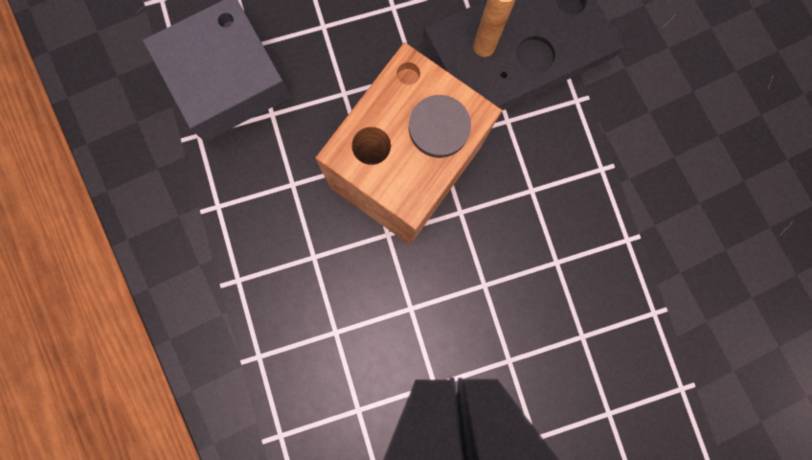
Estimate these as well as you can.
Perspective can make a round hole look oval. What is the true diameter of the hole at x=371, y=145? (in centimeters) 2.1 centimetres
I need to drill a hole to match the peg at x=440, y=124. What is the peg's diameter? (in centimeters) 3.3 centimetres
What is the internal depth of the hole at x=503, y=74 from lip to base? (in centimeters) 0.8 centimetres
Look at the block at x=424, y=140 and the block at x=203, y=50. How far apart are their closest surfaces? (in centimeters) 5.8 centimetres
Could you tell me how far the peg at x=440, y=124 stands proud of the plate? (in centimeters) 0.6 centimetres
